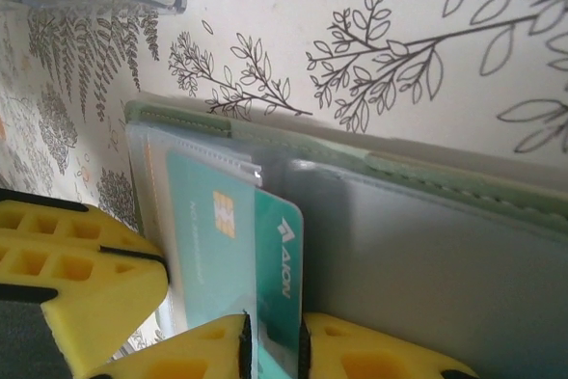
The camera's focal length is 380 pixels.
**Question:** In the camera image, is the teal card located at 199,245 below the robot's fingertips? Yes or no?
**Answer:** No.

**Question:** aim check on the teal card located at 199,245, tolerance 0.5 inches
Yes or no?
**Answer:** No.

